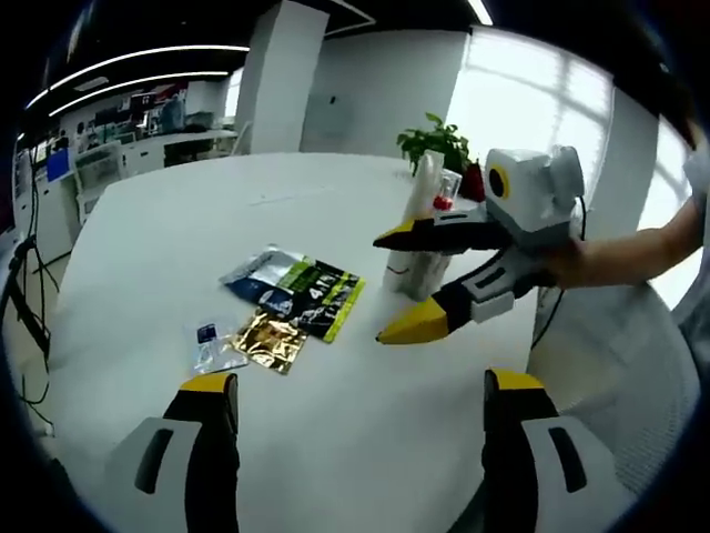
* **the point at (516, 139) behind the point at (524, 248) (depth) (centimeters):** 163
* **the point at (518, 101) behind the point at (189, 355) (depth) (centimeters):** 139
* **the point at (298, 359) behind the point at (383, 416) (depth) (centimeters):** 3
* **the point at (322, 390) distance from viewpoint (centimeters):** 18
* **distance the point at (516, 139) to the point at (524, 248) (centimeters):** 257
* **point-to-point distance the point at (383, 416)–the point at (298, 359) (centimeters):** 9
